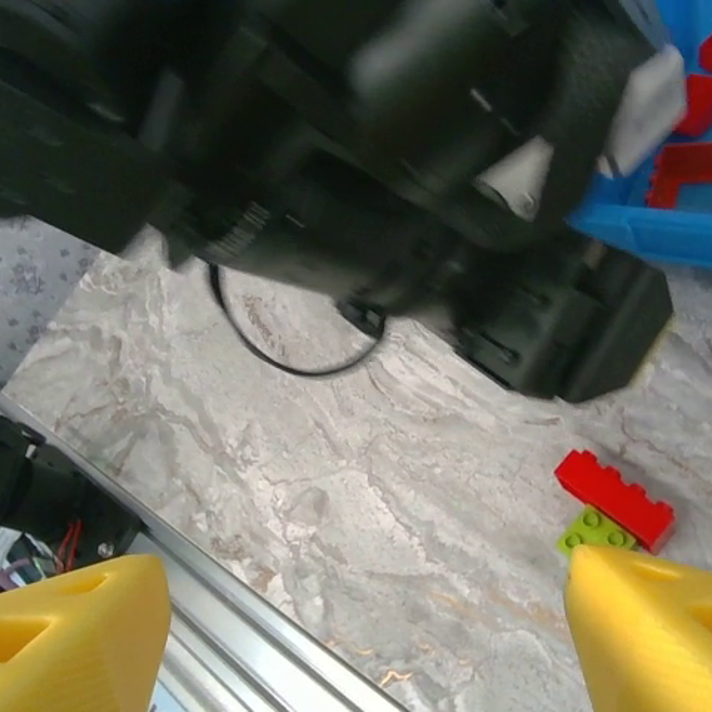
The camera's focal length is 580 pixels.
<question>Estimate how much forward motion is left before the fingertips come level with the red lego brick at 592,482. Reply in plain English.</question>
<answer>The fingertips would come level with the red lego brick at 592,482 after a forward move of 19 centimetres.</answer>
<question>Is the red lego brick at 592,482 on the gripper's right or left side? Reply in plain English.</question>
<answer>Relative to my fingers, the red lego brick at 592,482 is on my right.</answer>
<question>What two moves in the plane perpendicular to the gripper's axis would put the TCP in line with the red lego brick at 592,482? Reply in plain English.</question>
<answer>To line the gripper up with the red lego brick at 592,482 in its own frame, it should move 13 centimetres right and 13 centimetres down.</answer>
